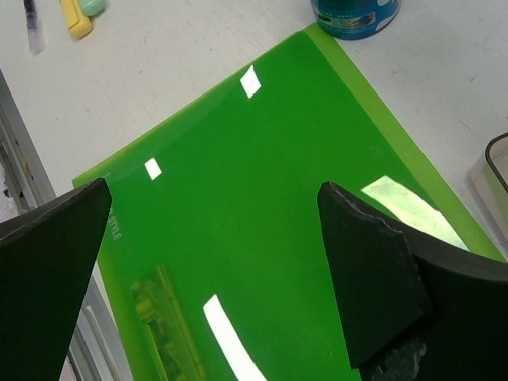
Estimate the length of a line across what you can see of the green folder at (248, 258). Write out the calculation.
Real size ≈ 25.1 cm
Edge pixels: (122, 342), (417, 147)
Apparent size = √((417 − 122)² + (342 − 147)²) = 354 px
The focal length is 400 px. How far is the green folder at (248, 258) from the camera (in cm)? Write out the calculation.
Depth = focal length × real size / apparent size = 400 × 25.1 / 354 = 28.4 cm
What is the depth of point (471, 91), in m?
0.25
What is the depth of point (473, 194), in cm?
23.6
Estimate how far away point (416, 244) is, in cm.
8.8
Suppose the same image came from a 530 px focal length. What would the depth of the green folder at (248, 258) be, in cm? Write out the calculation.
Depth = focal length × real size / apparent size = 530 × 25.1 / 354 = 37.6 cm
